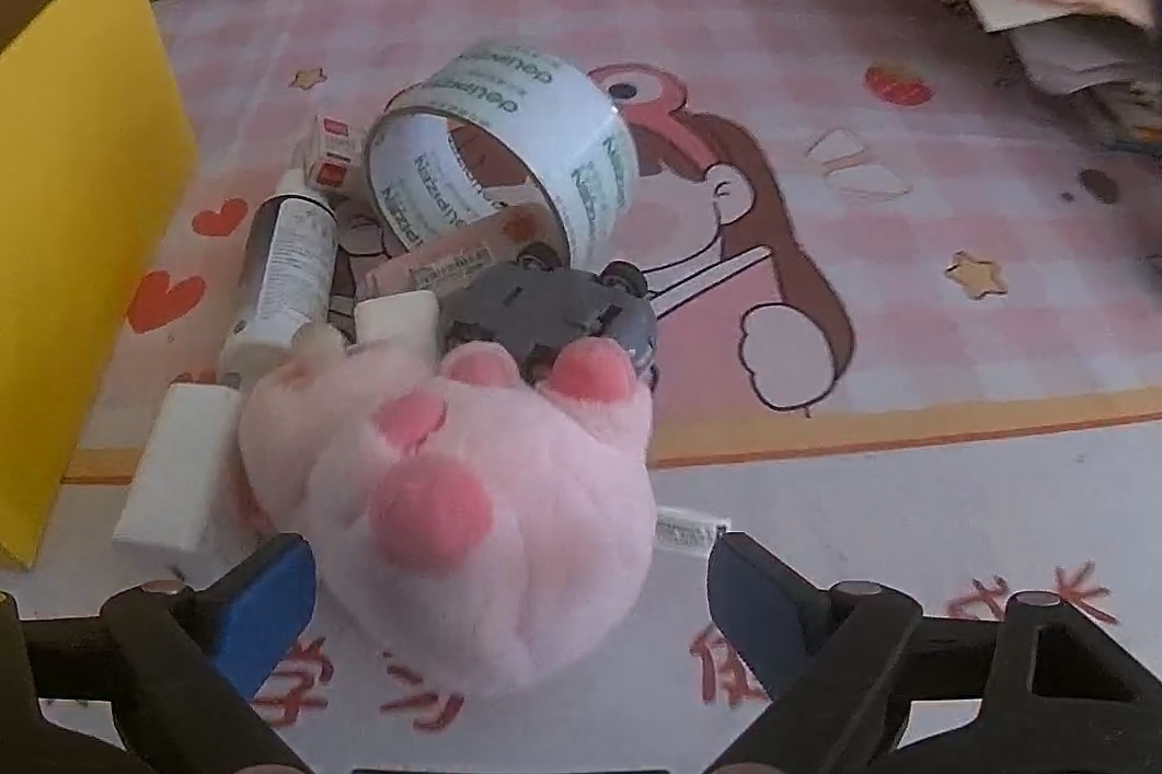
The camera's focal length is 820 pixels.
Against the pink plush paw at [470, 512], in depth from the camera, the small grey toy car at [547, 304] is farther.
Vertical direction of the small grey toy car at [547, 304] from the pink plush paw at [470, 512] in the frame: up
